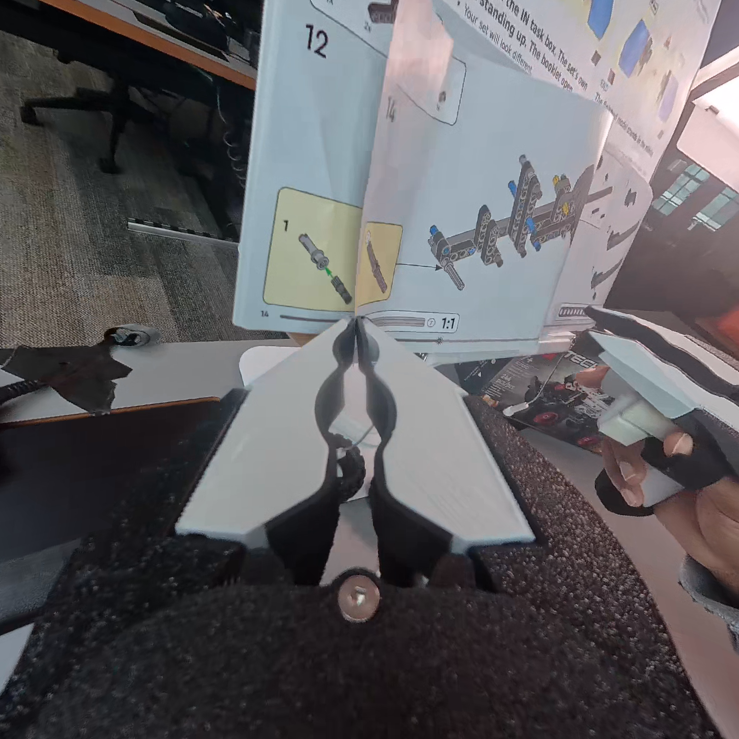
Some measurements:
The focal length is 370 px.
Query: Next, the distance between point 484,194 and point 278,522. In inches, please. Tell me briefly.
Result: The distance separating point 484,194 and point 278,522 is roughly 6.8in.
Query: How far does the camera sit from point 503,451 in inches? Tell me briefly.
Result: The distance between the lens and point 503,451 is 3.2in.
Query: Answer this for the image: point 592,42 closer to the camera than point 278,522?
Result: no
